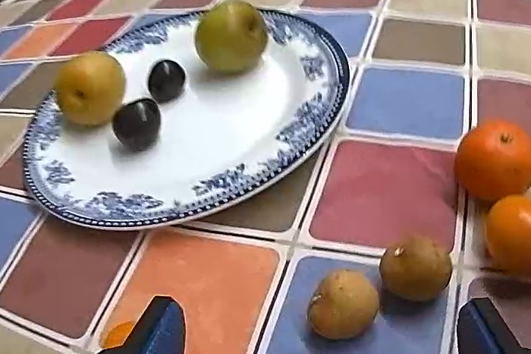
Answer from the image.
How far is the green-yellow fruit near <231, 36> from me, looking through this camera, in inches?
11.1
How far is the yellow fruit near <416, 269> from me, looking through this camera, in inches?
6.8
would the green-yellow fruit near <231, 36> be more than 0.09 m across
No
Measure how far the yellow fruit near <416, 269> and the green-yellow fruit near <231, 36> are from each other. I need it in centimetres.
19.0
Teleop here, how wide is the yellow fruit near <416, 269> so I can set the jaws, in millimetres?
28
